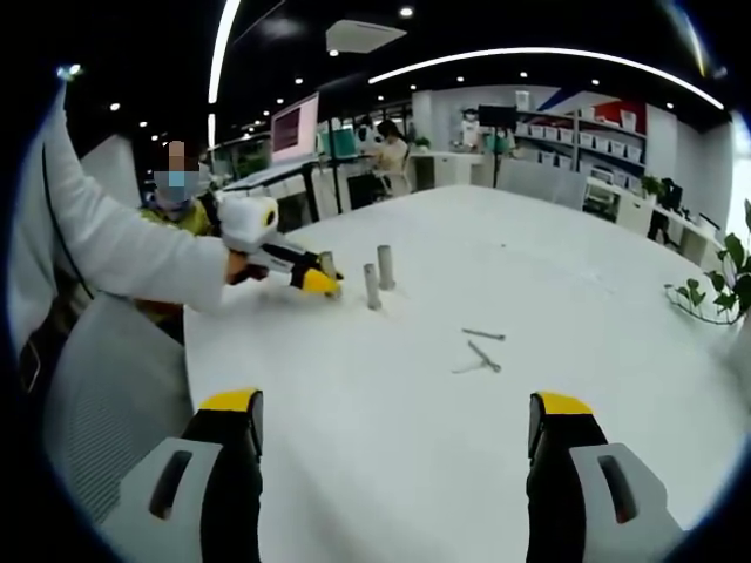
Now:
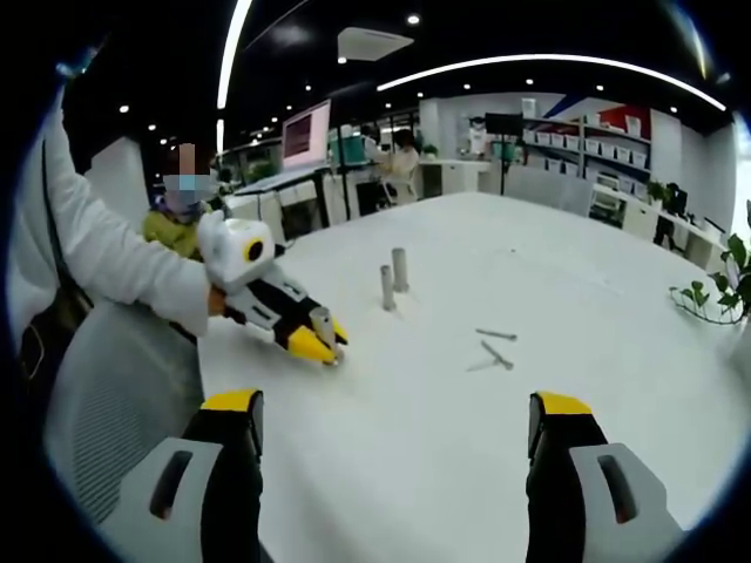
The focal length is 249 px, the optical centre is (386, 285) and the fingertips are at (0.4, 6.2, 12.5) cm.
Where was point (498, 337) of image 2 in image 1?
[485, 338]
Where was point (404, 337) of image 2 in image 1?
[391, 335]
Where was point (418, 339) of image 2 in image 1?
[404, 339]
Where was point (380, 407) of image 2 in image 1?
[368, 408]
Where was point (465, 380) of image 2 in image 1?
[452, 382]
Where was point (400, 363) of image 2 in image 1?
[386, 363]
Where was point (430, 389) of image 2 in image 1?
[415, 392]
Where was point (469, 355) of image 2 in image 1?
[456, 357]
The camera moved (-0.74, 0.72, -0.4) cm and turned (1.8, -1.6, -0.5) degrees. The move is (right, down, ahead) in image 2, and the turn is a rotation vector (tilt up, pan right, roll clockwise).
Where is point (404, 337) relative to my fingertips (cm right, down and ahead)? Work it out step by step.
Match in image 1: (391, 335)
Lens distortion: small
Corrected for the turn = (391, 335) rotated by (-1.8, 1.6, 0.5) degrees = (398, 343)
Parallax in x = 398 - 404 = -6 px, too small to triangulate
Depth ≈ 29.1 cm
Right of the camera = (x - centre x) × depth / focal length = (404 - 386) × 29.1 / 249 = 2.1 cm
Down from the camera = (y - centre y) × depth / focal length = (337 - 285) × 29.1 / 249 = 6.1 cm
From the fingertips = (right, down, depth) - fingertips = (2.1, 6.1, 29.1) - (0.4, 6.2, 12.5) = (1.7, -0.1, 16.6) cm
If I closed now, would that point be between the fingertips? no
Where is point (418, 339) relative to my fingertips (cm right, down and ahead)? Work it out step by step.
Match in image 1: (404, 339)
Lens distortion: small
Corrected for the turn = (404, 339) rotated by (-1.8, 1.6, 0.5) degrees = (411, 348)
Parallax in y = 348 - 339 = 9 px, too small to triangulate
Depth ≈ 28.6 cm
Right of the camera = (x - centre x) × depth / focal length = (418 - 386) × 28.6 / 249 = 3.7 cm
Down from the camera = (y - centre y) × depth / focal length = (339 - 285) × 28.6 / 249 = 6.2 cm
From the fingertips = (right, down, depth) - fingertips = (3.7, 6.2, 28.6) - (0.4, 6.2, 12.5) = (3.3, 0.0, 16.1) cm
If I closed now, would that point be between the fingertips? no
